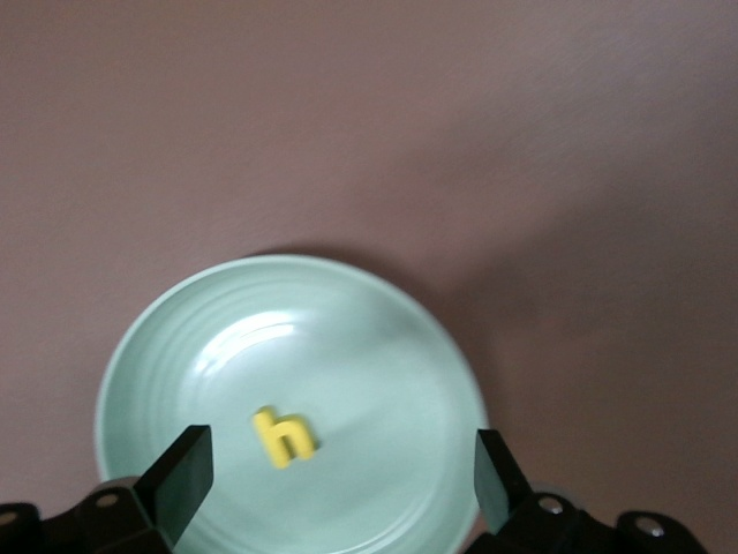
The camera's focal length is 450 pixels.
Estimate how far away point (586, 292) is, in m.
0.235
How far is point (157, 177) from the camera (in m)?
0.238
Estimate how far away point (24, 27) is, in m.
0.232
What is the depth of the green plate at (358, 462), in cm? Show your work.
Real size ≈ 19.3 cm
Edges: (98, 404), (482, 404)
Size in the image = 482 - 98 = 384 px
Distance from the camera = focal length × real size / size in the image = 450 × 19.3 / 384 = 22.6 cm
